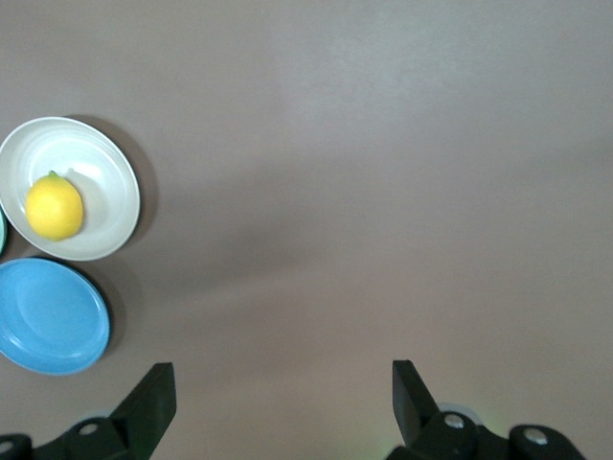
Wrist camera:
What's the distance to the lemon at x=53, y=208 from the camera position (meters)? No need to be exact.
approx. 0.47 m

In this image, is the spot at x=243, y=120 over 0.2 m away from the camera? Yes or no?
yes

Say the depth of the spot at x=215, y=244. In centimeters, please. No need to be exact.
approx. 54 cm

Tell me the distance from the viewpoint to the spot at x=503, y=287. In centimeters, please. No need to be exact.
approx. 54 cm

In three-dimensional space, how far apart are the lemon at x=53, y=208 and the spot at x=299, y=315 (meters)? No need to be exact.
approx. 0.36 m

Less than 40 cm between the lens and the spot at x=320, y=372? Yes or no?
no

